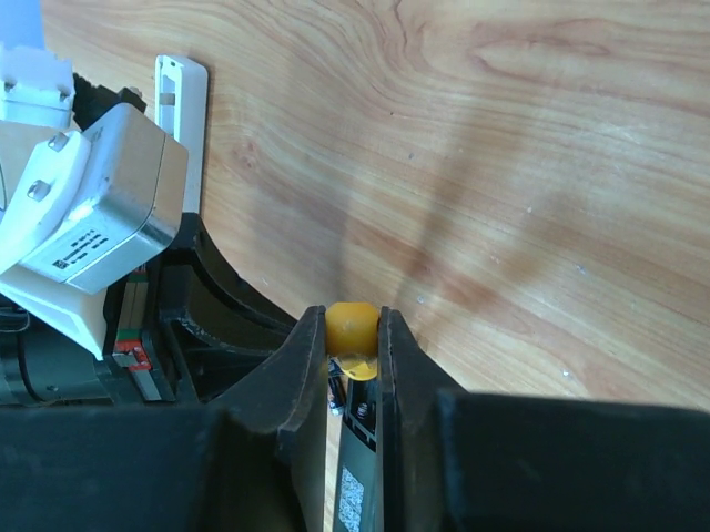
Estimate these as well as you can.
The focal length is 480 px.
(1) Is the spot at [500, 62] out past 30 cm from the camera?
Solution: no
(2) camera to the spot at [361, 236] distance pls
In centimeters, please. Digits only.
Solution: 23.9
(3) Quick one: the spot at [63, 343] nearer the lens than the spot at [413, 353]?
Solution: no
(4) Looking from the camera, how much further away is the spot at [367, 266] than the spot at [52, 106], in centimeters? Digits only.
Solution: 10.4
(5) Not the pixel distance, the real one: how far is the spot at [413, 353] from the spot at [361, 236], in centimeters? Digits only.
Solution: 13.9
